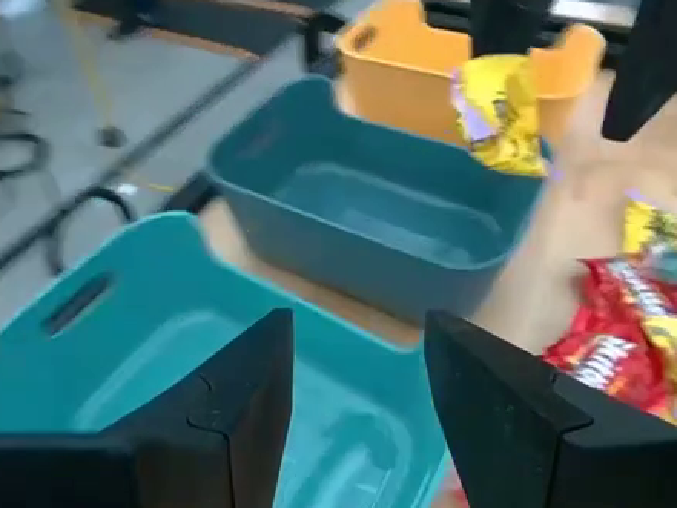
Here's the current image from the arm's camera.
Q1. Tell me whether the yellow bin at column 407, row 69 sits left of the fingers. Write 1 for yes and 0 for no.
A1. 0

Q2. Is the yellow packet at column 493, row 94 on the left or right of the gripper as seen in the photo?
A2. right

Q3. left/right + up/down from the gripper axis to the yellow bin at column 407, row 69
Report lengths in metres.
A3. right: 0.054 metres, up: 0.050 metres

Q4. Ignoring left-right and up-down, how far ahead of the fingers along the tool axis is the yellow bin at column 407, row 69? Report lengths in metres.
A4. 0.319 metres

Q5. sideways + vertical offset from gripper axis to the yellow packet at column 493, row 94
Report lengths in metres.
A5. right: 0.062 metres, up: 0.043 metres

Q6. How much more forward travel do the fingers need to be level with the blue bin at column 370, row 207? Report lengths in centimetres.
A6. 28.4 centimetres

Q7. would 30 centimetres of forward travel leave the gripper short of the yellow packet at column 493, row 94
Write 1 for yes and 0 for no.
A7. 0

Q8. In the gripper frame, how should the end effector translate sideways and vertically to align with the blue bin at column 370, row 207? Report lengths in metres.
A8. right: 0.025 metres, down: 0.053 metres

